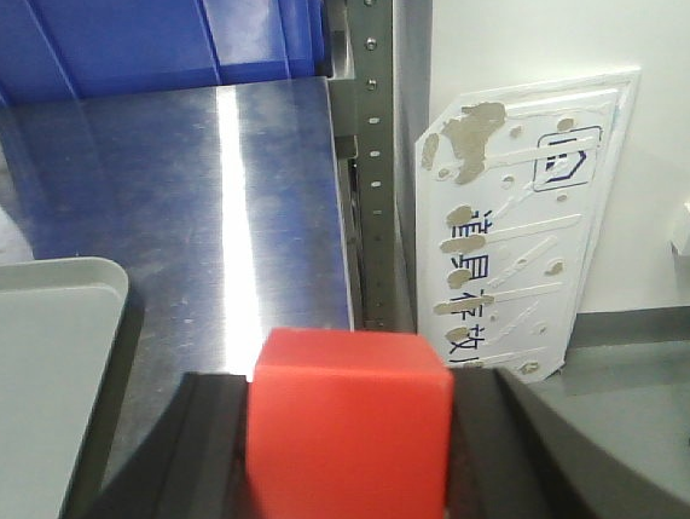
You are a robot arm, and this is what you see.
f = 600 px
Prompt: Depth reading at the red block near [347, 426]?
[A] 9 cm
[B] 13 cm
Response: A

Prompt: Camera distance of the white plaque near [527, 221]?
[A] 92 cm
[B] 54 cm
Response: A

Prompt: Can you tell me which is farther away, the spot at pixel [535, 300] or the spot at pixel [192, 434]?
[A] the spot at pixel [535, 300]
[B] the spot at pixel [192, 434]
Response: A

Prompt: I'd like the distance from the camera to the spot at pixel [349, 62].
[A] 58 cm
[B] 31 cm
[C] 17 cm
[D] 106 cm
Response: A

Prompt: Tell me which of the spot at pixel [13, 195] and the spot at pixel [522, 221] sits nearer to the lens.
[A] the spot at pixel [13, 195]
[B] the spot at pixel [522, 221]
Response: A

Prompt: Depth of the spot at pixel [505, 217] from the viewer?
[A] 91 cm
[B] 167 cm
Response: A

